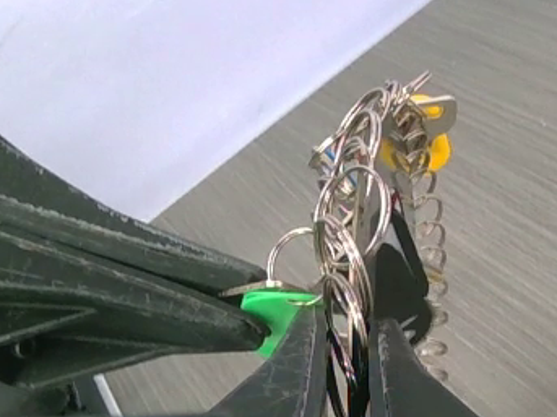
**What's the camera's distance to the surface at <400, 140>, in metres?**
0.180 metres

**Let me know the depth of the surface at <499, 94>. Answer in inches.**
25.2 inches

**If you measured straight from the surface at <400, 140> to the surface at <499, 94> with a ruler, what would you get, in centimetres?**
51.0 centimetres

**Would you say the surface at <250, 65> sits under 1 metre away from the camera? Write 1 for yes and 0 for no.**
1

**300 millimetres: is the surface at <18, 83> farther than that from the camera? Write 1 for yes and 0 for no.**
1

